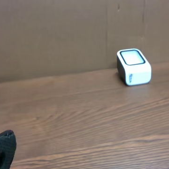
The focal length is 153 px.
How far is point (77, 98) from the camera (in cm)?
46.4
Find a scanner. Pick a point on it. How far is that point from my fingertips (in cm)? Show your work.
Where the fingertips would meet: pixel (91, 138), depth ≈ 9.5 cm
Scanner: pixel (134, 66), depth ≈ 49.5 cm
Ahead = object depth - fingertip depth = 49.5 - 9.5 = 40.0 cm
Right of the fingertips ≈ 13.5 cm
Down from the fingertips ≈ -9.2 cm
Straight-line distance = √(ahead² + right² + down²) = √(40.0² + 13.5² + (-9.2)²) = 43.2 cm
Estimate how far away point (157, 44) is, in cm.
64.2
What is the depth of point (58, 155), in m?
0.291
